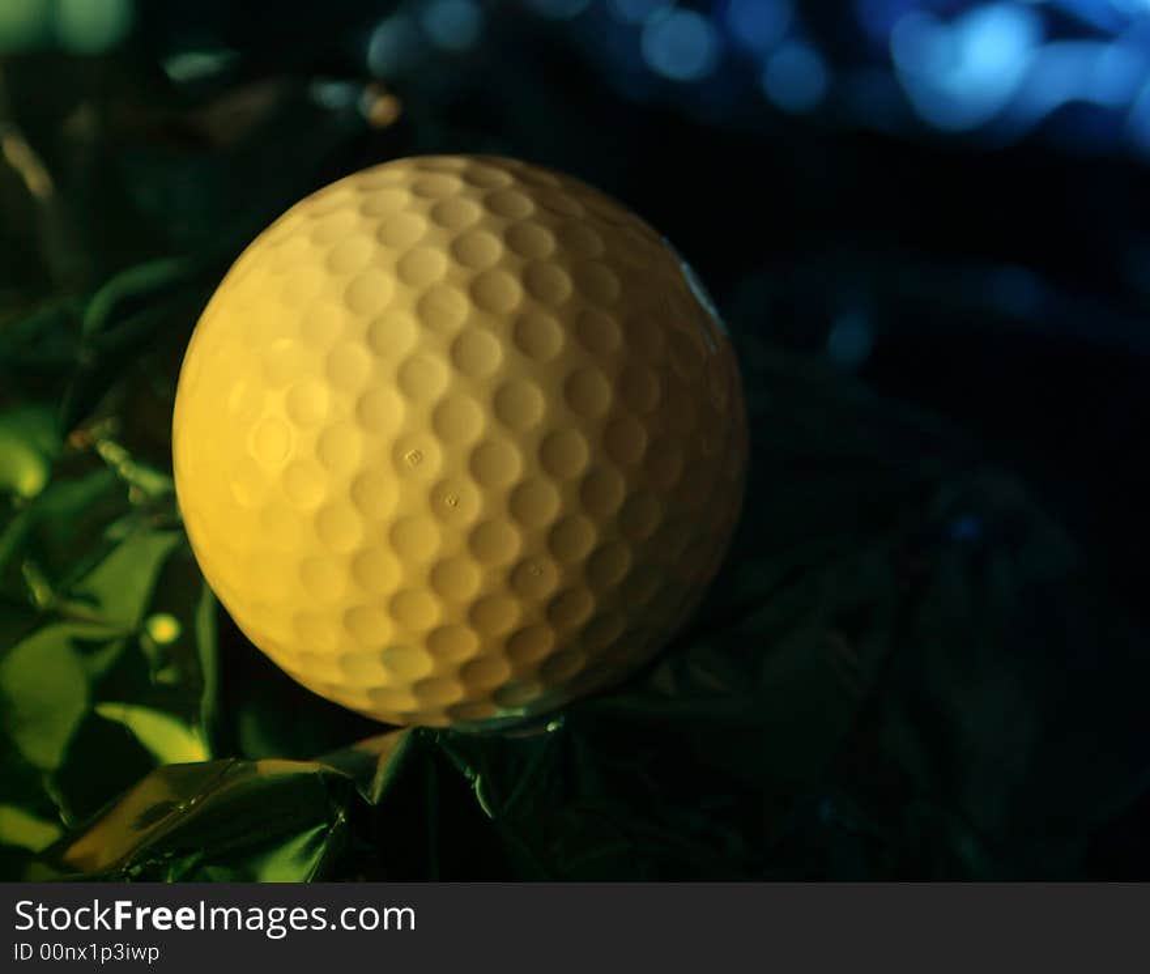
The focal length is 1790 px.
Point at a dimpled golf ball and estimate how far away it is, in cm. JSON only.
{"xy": [459, 442], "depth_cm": 12.9}
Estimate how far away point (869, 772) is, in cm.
15.4
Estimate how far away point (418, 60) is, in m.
0.18
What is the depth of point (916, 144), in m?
0.18
